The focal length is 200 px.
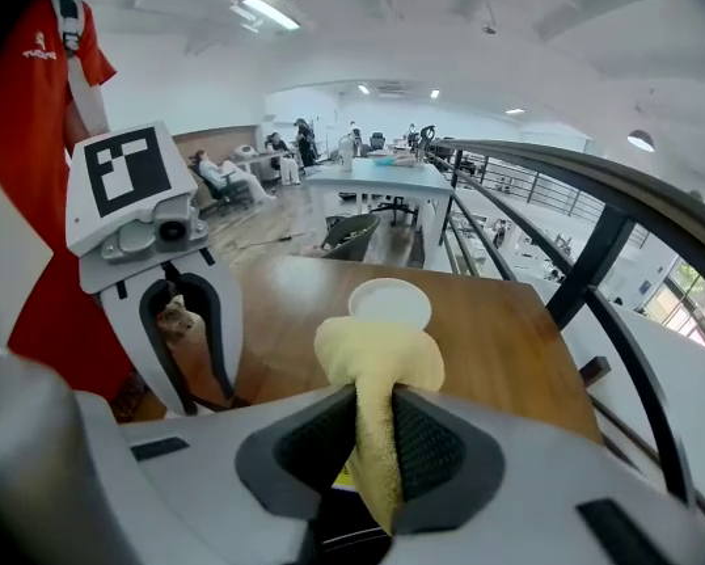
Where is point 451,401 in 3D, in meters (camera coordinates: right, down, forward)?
(0.047, 0.058, 0.080)

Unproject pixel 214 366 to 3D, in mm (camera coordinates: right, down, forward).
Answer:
(-98, 58, 119)

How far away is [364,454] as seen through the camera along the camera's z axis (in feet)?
0.297

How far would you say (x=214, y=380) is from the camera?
0.691ft

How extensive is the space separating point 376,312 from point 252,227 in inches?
111.34

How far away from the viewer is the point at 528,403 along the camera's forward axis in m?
0.158

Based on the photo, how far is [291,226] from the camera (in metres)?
2.519

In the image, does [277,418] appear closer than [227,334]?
Yes

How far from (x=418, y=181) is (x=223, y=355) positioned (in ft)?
3.746

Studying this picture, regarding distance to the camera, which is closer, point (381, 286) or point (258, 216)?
point (381, 286)

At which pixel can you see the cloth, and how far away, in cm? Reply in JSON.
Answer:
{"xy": [380, 351], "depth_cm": 10.8}

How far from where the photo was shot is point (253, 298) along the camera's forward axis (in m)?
0.328

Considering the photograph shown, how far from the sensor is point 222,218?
2.927m

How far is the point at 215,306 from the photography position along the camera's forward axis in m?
0.129

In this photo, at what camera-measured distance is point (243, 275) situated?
377 mm

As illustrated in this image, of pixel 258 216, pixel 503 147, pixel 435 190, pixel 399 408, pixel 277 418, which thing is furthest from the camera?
pixel 258 216

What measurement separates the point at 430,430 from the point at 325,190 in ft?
3.805

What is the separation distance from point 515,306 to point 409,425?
0.333 meters
